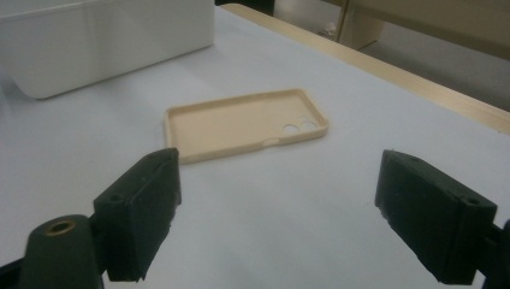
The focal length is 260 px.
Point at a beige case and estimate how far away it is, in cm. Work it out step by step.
Position in the image: (247, 123)
Opposite edges: (166, 138), (320, 112)
Size in pixels = √((320 − 166)² + (138 − 112)²) = 156 px
Physical size ≈ 16.9 cm
Distance = focal length × physical size ÷ size in pixels = 260 × 16.9 ÷ 156 = 28.2 cm
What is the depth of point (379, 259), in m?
0.186
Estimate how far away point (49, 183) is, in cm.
22.5
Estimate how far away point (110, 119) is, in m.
0.287
